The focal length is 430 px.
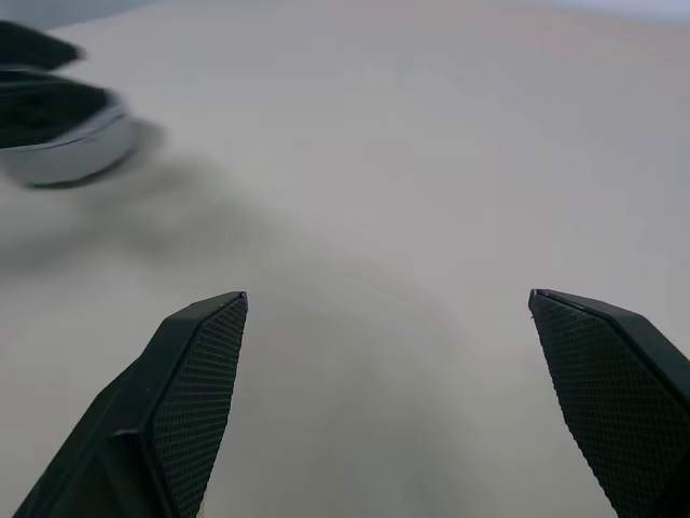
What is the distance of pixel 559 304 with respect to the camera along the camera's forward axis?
0.090m

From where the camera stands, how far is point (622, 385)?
69 mm

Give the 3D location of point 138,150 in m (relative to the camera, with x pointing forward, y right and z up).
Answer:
(0.296, -0.141, 0.076)

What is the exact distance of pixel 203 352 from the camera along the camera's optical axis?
0.074m

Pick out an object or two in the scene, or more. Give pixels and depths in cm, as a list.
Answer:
- lid (67,148): 24.1 cm

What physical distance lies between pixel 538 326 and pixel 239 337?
2.74 inches

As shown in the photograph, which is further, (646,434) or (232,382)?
(232,382)

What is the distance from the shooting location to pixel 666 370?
0.205 feet

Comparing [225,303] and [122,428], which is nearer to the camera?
[122,428]

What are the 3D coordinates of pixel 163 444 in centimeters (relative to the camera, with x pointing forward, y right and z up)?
(6.0, -2.5, -2.6)

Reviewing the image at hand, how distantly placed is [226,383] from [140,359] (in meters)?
0.025

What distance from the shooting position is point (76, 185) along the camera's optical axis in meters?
0.269

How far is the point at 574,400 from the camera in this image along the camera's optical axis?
8.4cm

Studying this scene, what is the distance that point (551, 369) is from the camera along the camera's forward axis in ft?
0.306

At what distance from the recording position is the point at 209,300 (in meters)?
0.093

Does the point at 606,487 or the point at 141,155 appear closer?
the point at 606,487
